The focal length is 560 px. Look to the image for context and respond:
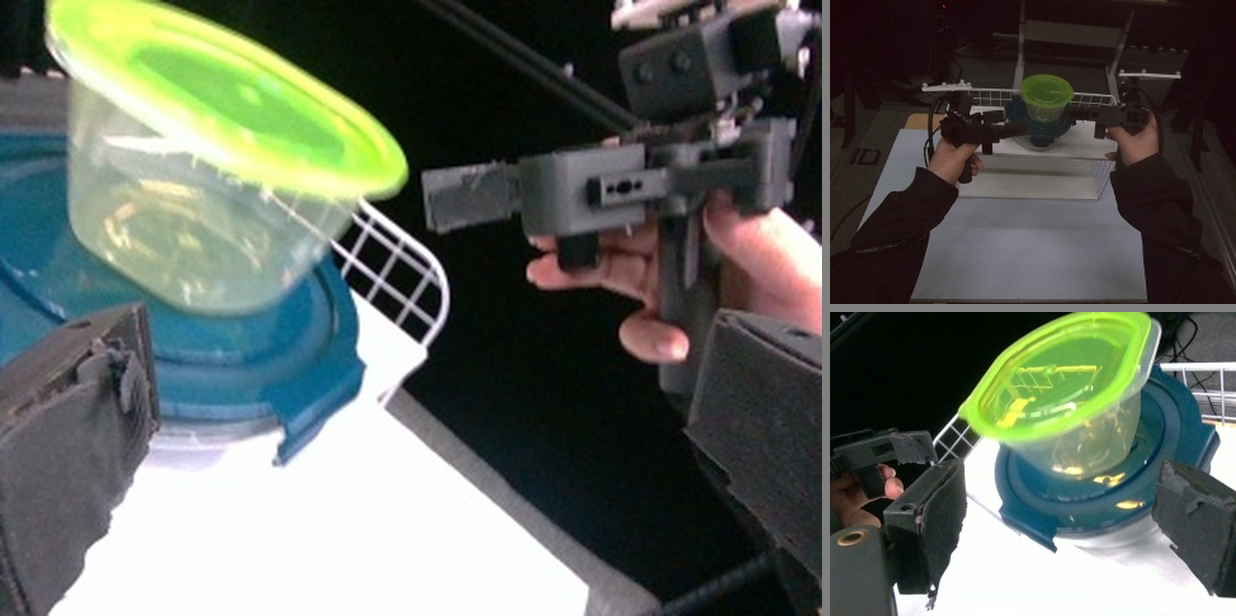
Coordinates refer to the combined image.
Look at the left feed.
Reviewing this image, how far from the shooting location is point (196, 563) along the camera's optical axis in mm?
363

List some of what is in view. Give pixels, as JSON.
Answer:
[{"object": "tub", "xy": [214, 181]}]

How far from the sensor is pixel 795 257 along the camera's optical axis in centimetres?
22.8

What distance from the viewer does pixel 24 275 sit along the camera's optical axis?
0.482ft

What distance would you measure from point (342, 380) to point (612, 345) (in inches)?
44.03

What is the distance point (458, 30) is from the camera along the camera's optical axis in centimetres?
112.9

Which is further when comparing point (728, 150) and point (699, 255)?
point (699, 255)

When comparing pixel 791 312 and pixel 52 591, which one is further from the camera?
pixel 791 312

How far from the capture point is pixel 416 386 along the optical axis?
1.469m

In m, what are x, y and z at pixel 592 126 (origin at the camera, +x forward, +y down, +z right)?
(1.078, -0.343, 0.340)

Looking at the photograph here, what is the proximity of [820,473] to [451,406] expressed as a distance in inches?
54.76

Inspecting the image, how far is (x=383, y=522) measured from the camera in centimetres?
49.4

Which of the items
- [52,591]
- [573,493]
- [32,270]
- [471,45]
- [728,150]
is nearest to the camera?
[52,591]

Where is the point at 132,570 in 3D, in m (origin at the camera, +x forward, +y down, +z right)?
(0.338, 0.166, -0.176)

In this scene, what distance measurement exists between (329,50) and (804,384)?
1.351 metres

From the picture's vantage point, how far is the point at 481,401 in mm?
1394

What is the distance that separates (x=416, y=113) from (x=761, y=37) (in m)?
1.057

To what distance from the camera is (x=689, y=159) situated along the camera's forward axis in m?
0.188
